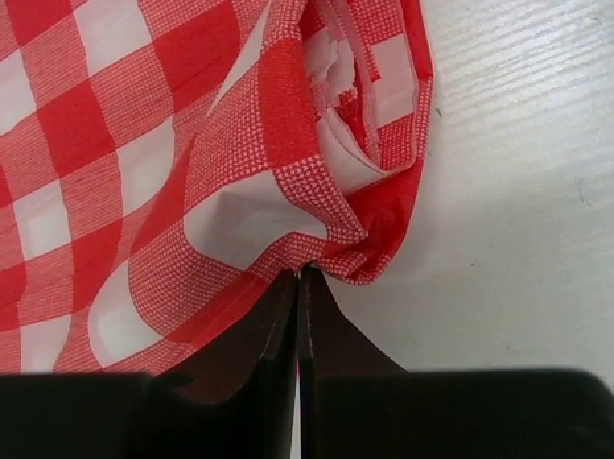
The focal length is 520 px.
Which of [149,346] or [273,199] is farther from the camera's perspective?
[149,346]

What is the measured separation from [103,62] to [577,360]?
194mm

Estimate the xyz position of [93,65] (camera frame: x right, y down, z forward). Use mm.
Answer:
(-83, -64, 201)

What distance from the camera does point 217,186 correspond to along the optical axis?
134 mm

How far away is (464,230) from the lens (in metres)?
0.160

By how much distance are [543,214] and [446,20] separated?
0.064 m

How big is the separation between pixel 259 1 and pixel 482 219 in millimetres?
100

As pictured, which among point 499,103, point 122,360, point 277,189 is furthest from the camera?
point 122,360

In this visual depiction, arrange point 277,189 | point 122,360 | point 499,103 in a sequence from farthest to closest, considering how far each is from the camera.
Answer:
point 122,360, point 499,103, point 277,189

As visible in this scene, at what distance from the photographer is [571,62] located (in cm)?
14.2

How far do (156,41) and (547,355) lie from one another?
0.169 metres

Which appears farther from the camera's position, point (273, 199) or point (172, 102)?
point (172, 102)

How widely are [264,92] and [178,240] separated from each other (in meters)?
0.048

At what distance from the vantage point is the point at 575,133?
0.144 metres

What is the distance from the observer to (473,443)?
3.1 centimetres

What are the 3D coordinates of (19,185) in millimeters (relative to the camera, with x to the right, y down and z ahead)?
(-126, -19, 229)

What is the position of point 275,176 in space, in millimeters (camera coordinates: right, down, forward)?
(-8, -13, 129)

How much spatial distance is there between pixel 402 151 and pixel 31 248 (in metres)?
0.171

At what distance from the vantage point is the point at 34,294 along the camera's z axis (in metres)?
0.231

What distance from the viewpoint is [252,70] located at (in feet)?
0.462

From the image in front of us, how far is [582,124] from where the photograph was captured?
143 mm

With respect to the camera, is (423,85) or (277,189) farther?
(423,85)

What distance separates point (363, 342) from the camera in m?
0.091
